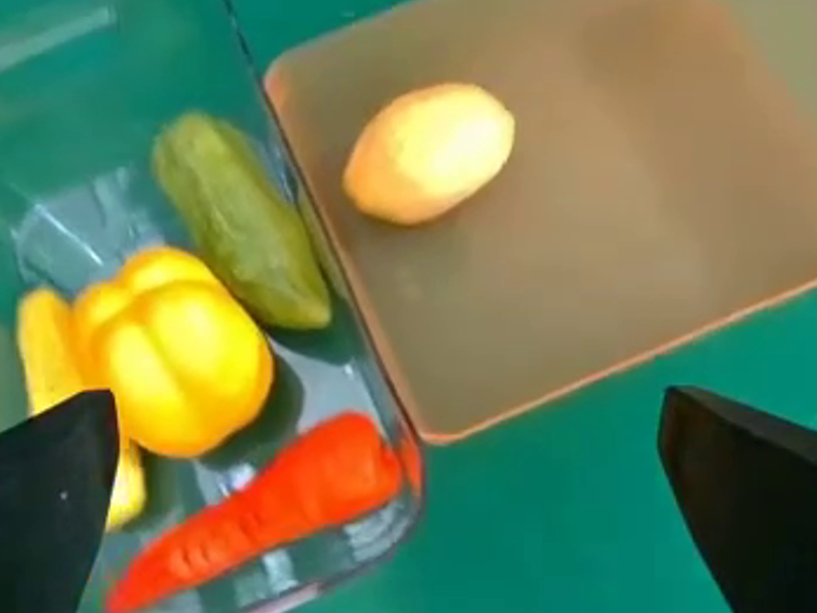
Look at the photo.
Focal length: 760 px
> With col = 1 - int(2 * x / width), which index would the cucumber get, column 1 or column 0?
column 1
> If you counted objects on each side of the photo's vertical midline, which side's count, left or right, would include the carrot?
left
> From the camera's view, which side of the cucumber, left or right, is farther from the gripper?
left
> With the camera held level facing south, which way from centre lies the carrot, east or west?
east
